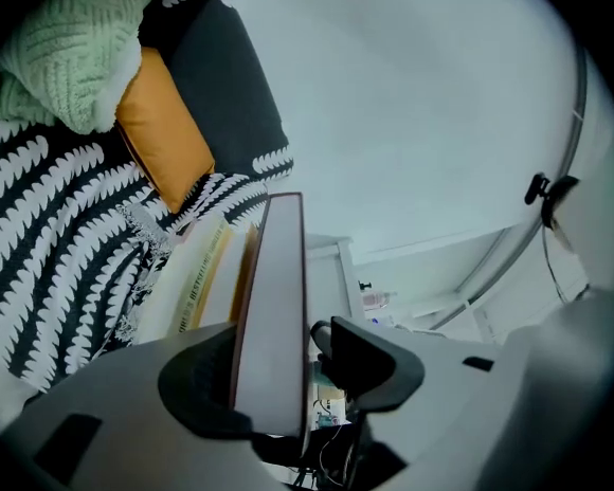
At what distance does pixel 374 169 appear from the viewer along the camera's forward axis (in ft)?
1.707

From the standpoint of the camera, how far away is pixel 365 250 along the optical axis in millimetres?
826

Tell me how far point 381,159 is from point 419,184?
0.214 m

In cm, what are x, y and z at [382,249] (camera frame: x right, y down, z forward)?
(40.9, 2.0, 82.8)

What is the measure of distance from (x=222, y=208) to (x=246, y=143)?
0.665 feet

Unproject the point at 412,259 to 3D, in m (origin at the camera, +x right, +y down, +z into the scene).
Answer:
(0.854, 0.115, 1.181)

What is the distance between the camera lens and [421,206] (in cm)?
63.4

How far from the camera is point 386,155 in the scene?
0.481m

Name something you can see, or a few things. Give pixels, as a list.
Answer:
- book (273, 316)
- pale printed strip (196, 282)

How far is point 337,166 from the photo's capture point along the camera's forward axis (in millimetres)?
511

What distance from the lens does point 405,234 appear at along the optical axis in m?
0.751

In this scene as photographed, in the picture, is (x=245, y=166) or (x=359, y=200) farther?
(x=359, y=200)

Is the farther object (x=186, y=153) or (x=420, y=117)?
(x=420, y=117)

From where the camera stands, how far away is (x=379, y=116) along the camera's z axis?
1.280ft

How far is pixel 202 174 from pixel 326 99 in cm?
39.3

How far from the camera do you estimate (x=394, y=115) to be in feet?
1.262

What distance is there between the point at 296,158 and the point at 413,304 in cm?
252.0

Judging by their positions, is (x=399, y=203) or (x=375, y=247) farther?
(x=375, y=247)
